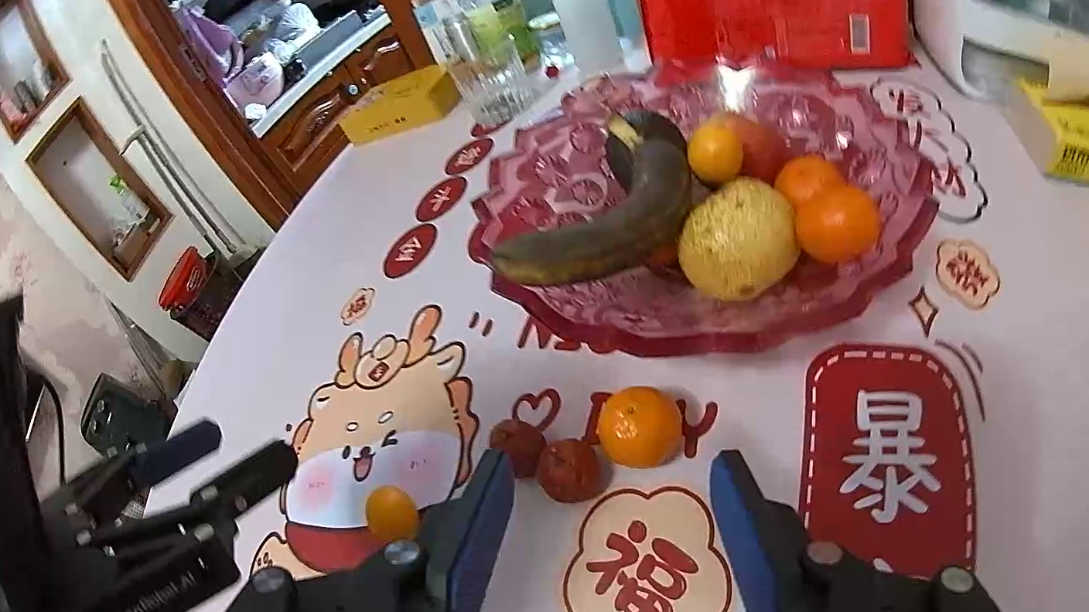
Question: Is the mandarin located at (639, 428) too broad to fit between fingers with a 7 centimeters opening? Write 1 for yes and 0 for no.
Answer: 0

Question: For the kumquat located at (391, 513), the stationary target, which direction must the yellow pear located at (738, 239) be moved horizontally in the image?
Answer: Left

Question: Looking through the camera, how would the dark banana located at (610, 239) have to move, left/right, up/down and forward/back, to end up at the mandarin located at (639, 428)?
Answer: Right by 1.3 centimeters, down by 8.9 centimeters, back by 0.9 centimeters

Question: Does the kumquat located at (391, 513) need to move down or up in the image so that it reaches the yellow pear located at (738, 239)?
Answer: Up

